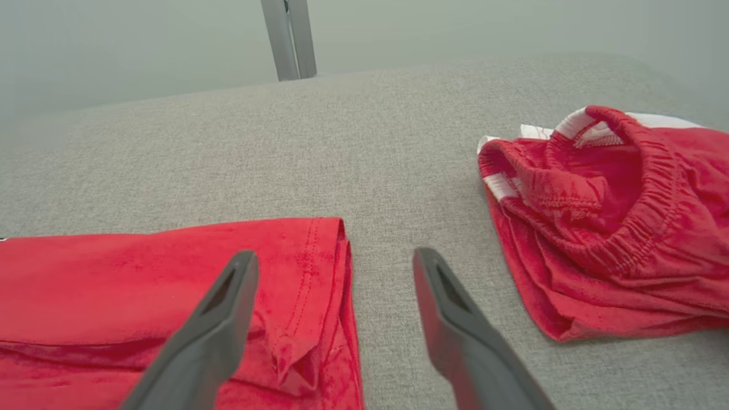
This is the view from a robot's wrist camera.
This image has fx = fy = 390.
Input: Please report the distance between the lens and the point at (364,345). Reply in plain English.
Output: Roughly 19.2 centimeters.
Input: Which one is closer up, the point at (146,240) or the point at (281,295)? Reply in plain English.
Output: The point at (281,295) is closer to the camera.
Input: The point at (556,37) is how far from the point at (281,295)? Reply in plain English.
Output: Roughly 73.2 centimeters in a straight line.
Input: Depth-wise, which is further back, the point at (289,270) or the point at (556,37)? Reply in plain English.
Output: My answer is the point at (556,37).
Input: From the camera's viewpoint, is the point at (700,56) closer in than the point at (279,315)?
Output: No
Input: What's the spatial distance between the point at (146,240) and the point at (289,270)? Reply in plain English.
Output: Close to 10.0 centimeters.
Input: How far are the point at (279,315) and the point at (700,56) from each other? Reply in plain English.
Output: Roughly 93.0 centimeters in a straight line.
